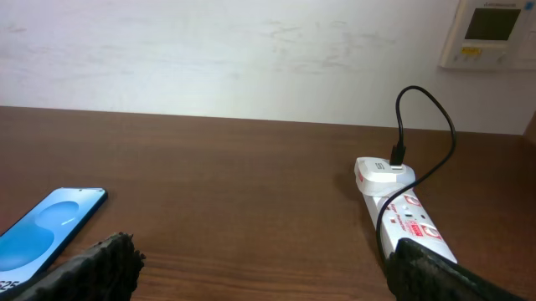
**Question:** Hey, can you tell me whether the gripper is to the left of the white adapter at (x=382, y=179)?
**Answer:** yes

**Question:** Horizontally, is the gripper to the left or right of the phone at (x=34, y=242) in the frame?
**Answer:** right

**Question:** In the picture, does the path from the white adapter at (x=382, y=179) to the phone at (x=34, y=242) go down or up?
**Answer:** down

